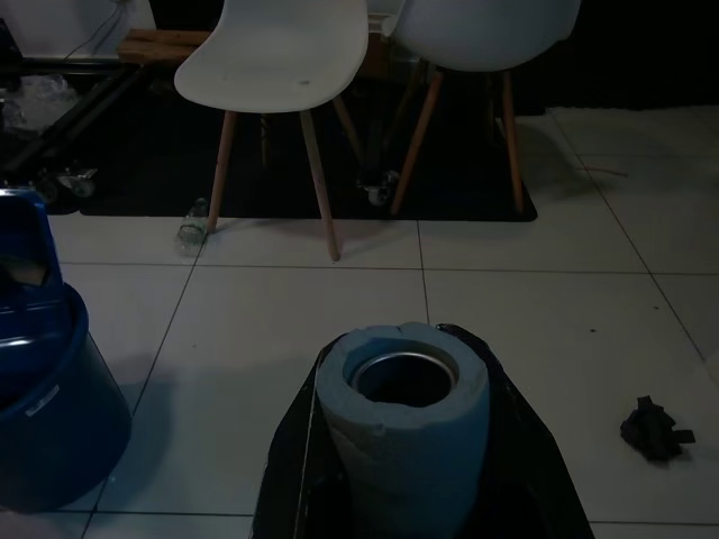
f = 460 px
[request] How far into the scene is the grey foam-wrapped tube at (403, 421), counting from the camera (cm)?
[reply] 6.0
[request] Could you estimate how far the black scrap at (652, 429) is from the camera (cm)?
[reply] 80.3
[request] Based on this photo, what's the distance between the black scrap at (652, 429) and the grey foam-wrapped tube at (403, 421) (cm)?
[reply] 94.0
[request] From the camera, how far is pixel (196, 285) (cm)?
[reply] 109.6
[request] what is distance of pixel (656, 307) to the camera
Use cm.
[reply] 104.9
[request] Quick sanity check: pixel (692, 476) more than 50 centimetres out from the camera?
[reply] Yes
